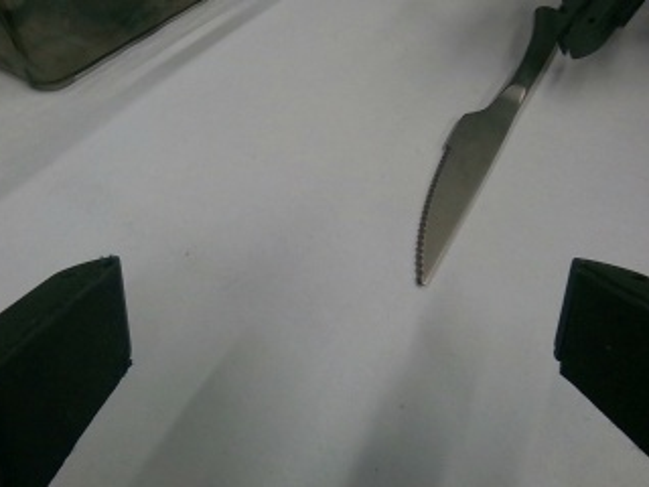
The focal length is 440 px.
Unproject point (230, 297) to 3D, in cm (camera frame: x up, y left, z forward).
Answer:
(-1.7, 3.0, 13.8)

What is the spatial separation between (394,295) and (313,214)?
4.2cm

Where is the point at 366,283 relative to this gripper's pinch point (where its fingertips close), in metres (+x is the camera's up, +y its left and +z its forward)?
(-0.006, -0.010, 0.034)

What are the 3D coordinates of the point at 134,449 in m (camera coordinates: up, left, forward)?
(-0.052, 0.048, 0.108)

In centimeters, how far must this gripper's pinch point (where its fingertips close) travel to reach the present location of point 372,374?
3.6

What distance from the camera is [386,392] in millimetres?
127

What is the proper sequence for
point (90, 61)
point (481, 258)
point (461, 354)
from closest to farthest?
point (461, 354), point (481, 258), point (90, 61)

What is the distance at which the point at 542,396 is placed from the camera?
0.437ft

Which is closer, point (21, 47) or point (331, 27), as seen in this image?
point (21, 47)

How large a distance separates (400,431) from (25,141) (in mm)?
169

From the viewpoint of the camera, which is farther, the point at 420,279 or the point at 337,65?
the point at 337,65

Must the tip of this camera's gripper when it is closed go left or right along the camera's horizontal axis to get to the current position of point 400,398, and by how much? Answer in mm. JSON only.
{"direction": "right", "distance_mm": 18}

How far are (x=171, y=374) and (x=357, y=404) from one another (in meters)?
0.053

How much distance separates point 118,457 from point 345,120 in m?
0.153

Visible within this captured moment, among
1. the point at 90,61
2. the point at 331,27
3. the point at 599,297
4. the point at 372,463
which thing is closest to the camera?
the point at 599,297

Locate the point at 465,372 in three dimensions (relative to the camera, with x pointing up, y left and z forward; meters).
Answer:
(-0.039, -0.042, 0.134)

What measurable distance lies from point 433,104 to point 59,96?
167 mm

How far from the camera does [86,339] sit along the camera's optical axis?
0.231 ft

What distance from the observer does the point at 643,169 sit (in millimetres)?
204

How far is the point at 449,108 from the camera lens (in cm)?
21.2

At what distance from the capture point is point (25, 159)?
0.159 m

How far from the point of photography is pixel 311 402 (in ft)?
0.400

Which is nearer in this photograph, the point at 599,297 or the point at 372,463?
the point at 599,297

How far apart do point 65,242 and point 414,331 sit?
0.383 feet

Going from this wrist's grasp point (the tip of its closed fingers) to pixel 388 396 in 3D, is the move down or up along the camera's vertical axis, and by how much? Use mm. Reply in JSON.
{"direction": "down", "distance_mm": 36}

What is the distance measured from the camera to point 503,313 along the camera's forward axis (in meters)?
0.148

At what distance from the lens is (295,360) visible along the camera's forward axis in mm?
129
